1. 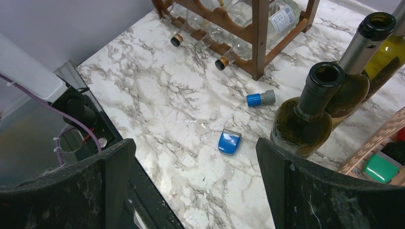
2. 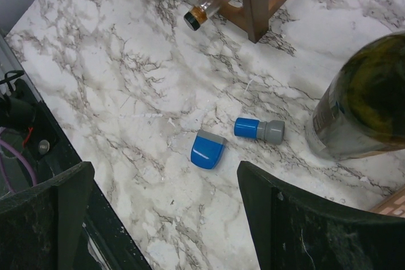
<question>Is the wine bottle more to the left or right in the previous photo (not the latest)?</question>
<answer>right</answer>
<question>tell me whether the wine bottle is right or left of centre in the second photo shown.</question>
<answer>right</answer>
